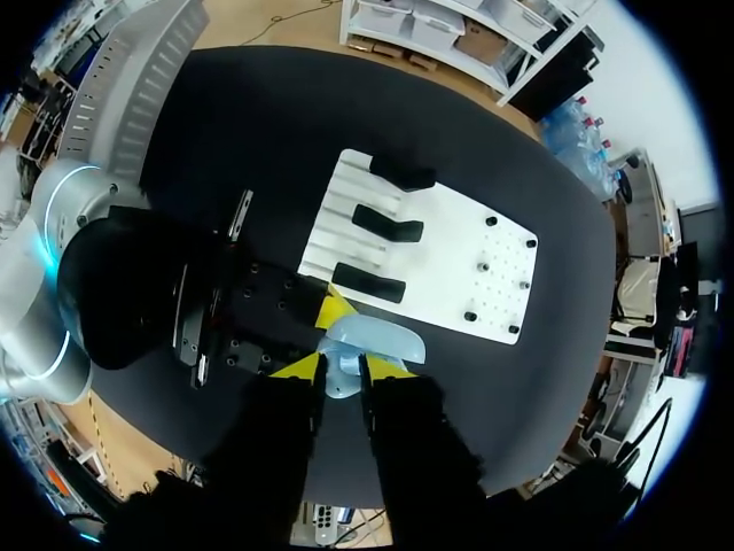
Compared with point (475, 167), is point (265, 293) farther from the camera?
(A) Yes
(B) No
(B)
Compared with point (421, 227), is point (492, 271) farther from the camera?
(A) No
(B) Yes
(B)
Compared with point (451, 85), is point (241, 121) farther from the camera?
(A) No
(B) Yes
(A)
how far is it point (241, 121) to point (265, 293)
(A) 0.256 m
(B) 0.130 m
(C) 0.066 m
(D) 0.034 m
(A)
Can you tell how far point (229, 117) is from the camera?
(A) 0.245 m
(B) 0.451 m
(A)
